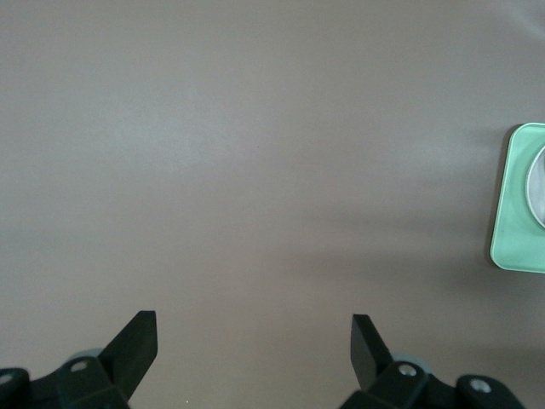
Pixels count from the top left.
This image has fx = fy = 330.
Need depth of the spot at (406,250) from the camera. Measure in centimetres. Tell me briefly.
About 60.7 cm.
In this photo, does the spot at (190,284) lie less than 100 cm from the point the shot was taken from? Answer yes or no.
Yes.
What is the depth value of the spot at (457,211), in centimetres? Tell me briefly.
60.0 cm.
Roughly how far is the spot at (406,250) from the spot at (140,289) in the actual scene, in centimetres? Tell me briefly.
About 49.9 cm apart.
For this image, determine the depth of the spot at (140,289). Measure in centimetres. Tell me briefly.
61.4 cm.
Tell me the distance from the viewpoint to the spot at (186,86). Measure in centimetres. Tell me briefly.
Maybe 57.8 cm.
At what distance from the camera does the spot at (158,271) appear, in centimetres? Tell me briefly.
Roughly 61.1 cm.
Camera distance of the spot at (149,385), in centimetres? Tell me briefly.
63.3 cm from the camera.
